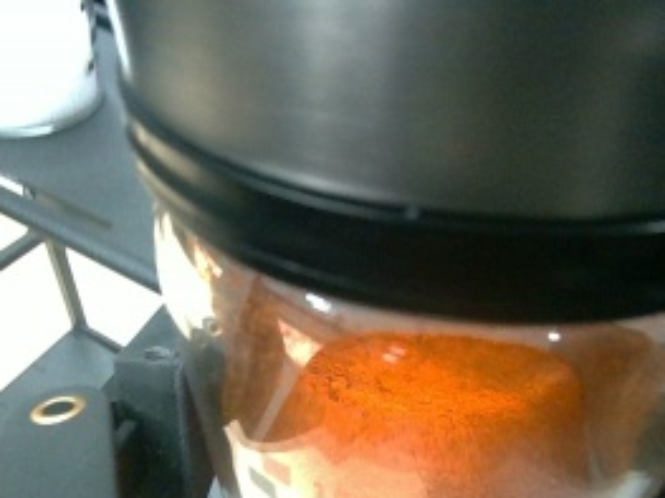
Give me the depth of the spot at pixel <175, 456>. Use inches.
3.0 inches.

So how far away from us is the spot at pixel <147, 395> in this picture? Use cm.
7.5 centimeters.

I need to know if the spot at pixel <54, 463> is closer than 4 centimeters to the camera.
No.

